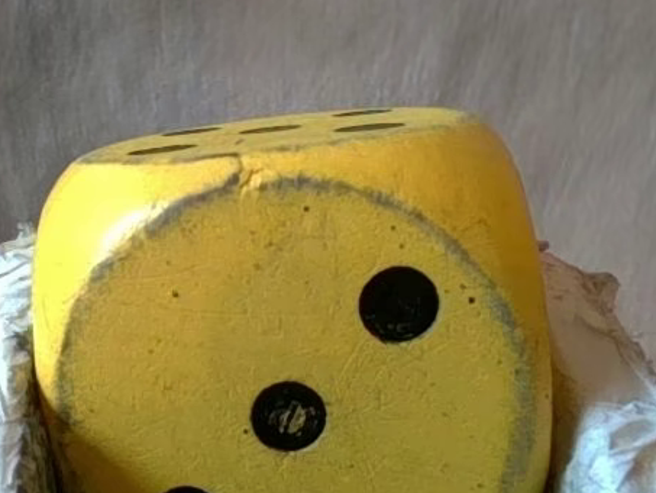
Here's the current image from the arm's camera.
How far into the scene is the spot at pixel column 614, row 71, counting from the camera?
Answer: Maybe 56.7 cm.
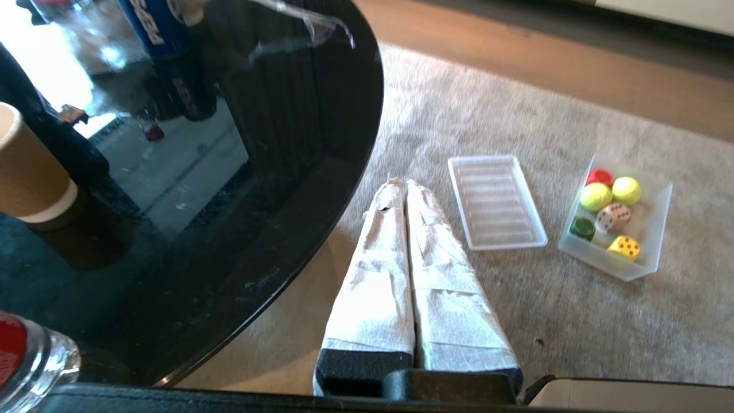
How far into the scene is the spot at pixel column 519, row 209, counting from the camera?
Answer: Maybe 92.9 cm.
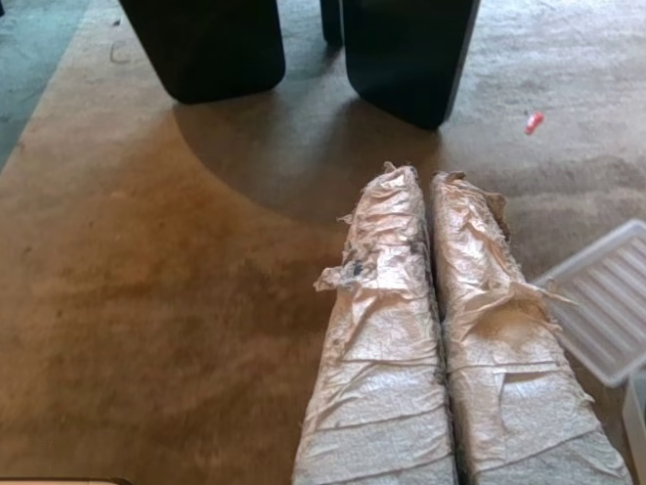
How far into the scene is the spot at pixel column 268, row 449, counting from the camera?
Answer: Maybe 82.7 cm.
